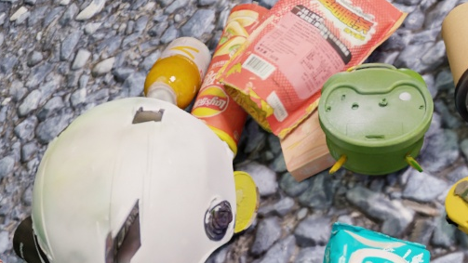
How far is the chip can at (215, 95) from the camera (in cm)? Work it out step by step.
Opposite edges: (255, 3), (217, 135)
Actual span across the line of sight ~ 17.3 cm
Apparent span = sqrt((255 - 217)**2 + (135 - 3)**2) = 137 px
Focal length ~ 850 px
Depth = focal length * actual span / apparent span = 850 * 17.3 / 137 = 107.3 cm
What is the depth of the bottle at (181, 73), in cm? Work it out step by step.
Opposite edges: (192, 37), (166, 100)
Actual span across the line of sight ~ 8.7 cm
Apparent span = sqrt((192 - 166)**2 + (100 - 37)**2) = 68 px
Depth = focal length * actual span / apparent span = 850 * 8.7 / 68 = 108.7 cm
